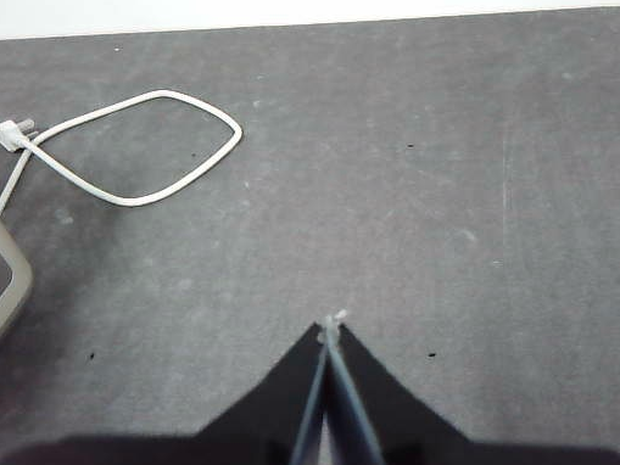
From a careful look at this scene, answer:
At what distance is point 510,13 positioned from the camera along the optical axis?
2.374 feet

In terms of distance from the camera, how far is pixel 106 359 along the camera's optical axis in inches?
15.97

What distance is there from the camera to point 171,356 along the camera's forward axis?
403 millimetres

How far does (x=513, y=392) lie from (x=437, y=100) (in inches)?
13.72

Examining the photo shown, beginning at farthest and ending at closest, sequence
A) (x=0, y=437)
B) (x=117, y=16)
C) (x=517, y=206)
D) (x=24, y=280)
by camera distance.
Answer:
(x=117, y=16)
(x=517, y=206)
(x=24, y=280)
(x=0, y=437)

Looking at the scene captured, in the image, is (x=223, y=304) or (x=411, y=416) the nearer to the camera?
(x=411, y=416)

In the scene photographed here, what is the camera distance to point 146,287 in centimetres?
45.0

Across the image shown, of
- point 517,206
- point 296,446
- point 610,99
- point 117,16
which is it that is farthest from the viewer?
point 117,16

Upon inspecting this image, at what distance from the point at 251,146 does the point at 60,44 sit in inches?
14.87

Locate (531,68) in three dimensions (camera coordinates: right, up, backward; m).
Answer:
(0.257, 0.190, -0.626)

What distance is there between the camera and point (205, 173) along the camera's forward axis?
54.5cm

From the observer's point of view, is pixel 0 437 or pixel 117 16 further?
pixel 117 16

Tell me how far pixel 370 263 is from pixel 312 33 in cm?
41.1

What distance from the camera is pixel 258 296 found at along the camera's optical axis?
1.423 feet

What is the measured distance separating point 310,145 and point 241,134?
0.077 m

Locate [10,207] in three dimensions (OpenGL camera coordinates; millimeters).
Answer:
(-280, 24, -532)

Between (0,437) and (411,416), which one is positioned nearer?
(411,416)

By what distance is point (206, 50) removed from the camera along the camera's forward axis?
721 mm

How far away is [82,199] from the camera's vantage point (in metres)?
0.533

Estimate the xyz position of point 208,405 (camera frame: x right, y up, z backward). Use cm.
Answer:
(-6.7, -11.6, -37.4)

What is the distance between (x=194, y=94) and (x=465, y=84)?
1.028 ft

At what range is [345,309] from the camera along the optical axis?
1.365 feet

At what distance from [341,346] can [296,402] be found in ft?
0.085
